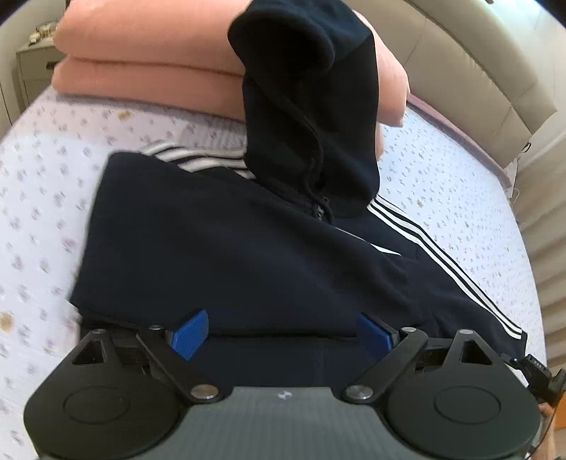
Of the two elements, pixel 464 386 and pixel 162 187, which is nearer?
pixel 464 386

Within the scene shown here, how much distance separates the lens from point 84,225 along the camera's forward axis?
23.0cm

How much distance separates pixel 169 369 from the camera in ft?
0.213

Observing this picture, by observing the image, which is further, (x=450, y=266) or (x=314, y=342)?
(x=450, y=266)

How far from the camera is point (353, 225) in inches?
15.08

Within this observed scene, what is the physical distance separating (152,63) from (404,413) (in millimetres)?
445

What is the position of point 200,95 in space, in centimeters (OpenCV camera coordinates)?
(-12.1, -22.1, 33.4)

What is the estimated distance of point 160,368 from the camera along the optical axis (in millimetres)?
66

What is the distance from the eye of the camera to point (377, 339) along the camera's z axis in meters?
0.106

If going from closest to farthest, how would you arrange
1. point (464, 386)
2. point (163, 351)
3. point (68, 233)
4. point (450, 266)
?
1. point (464, 386)
2. point (163, 351)
3. point (68, 233)
4. point (450, 266)

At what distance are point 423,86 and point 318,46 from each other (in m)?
0.875

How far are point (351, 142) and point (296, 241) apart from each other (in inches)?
6.71

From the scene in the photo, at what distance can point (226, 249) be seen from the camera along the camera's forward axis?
27.9 centimetres

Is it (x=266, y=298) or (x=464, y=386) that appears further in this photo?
(x=266, y=298)

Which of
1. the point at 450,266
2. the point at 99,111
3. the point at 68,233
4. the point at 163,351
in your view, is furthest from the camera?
the point at 450,266

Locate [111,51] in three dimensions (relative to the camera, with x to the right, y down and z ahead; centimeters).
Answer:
(-25.2, -28.5, 24.7)

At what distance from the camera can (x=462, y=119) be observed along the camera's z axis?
85.5 cm

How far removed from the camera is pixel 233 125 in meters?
0.388

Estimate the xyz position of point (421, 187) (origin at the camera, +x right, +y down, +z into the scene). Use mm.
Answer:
(325, -130, 541)

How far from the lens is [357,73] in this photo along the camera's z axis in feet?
0.926

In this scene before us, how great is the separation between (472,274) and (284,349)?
1.604 ft

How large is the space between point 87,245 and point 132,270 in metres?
0.054

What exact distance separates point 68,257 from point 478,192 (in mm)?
1094
